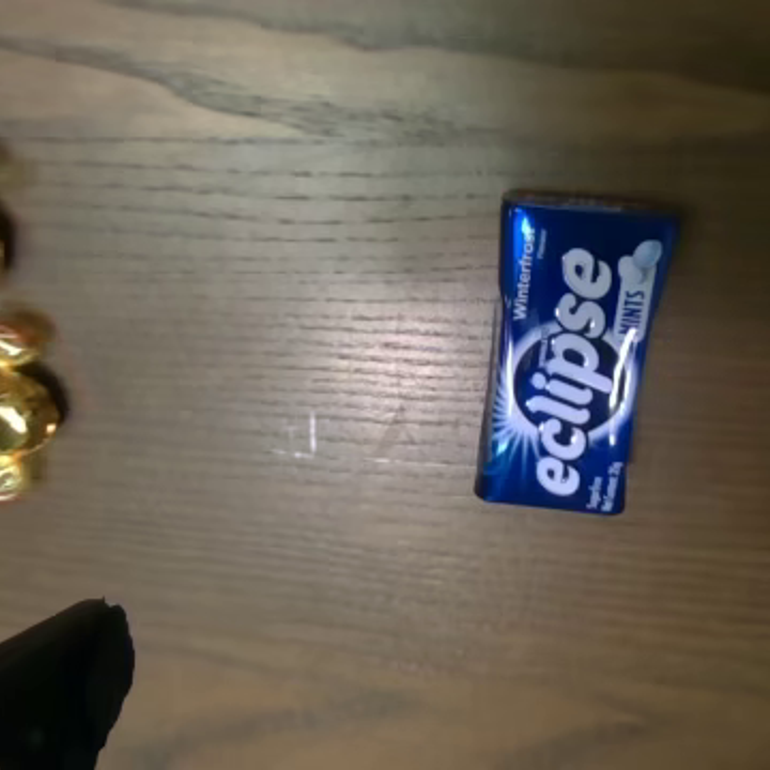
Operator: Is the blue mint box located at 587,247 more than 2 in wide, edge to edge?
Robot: nope
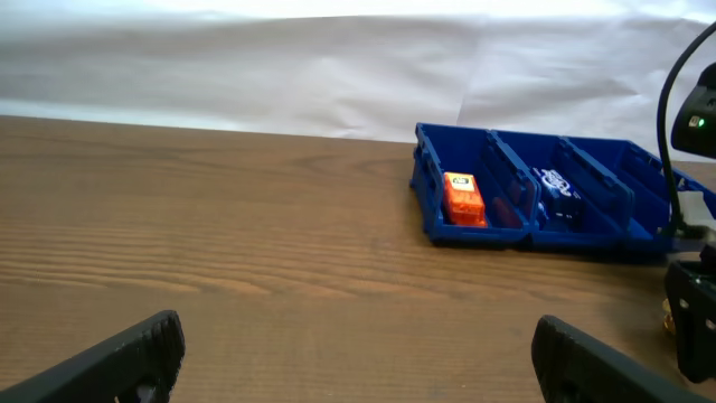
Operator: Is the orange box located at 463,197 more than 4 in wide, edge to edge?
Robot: nope
